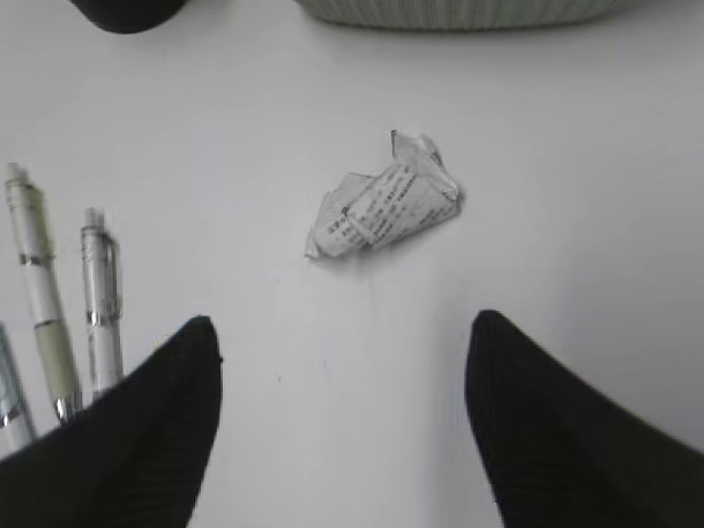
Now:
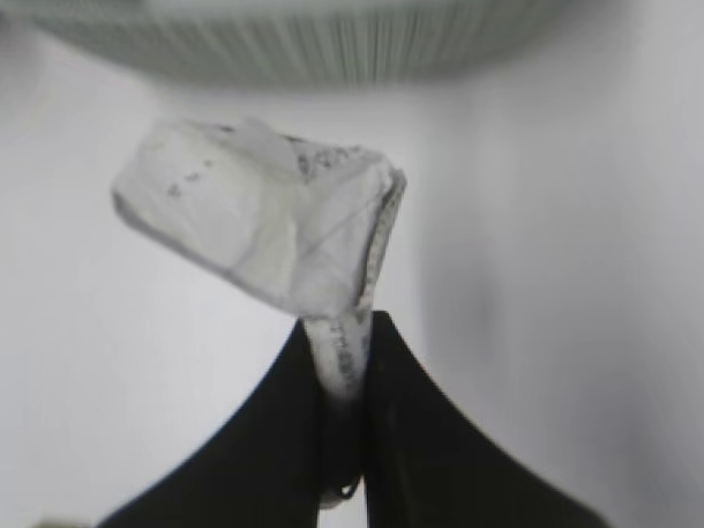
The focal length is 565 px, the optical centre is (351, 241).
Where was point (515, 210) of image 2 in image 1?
[622, 123]
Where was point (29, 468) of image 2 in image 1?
[169, 311]
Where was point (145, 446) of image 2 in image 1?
[268, 302]
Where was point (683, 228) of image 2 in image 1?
out of view
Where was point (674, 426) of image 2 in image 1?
out of view
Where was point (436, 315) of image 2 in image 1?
[540, 212]
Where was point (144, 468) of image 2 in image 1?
[265, 321]
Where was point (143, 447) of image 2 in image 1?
[266, 303]
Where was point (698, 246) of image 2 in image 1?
out of view
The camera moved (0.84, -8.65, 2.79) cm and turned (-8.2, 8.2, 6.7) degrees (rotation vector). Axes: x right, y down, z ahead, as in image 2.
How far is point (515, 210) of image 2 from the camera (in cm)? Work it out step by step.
Match in image 1: (622, 123)
Lens distortion: small
Corrected for the turn = (622, 123) rotated by (8.2, -8.2, -6.7) degrees = (518, 18)
Disparity in y = 18 - 210 = -192 px
Pixels from centre = 18 - 241 = -223 px
Depth = (focal length * move down - pixels from centre * move ahead) / disparity = (565 * (-8.65) - (-223) * 2.79) / (-192) = (-4887.25 - (-622.17)) / (-192) = -4265.08 / (-192) = 22.2 cm
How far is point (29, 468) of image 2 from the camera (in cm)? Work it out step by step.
Match in image 1: (169, 311)
Lens distortion: small
Corrected for the turn = (169, 311) rotated by (8.2, -8.2, -6.7) degrees = (83, 258)
Disparity in y = 258 - 468 = -210 px
Pixels from centre = 258 - 241 = 17 px
Depth = (focal length * move down - pixels from centre * move ahead) / disparity = (565 * (-8.65) - 17 * 2.79) / (-210) = (-4887.25 - 47.43) / (-210) = -4934.68 / (-210) = 23.5 cm
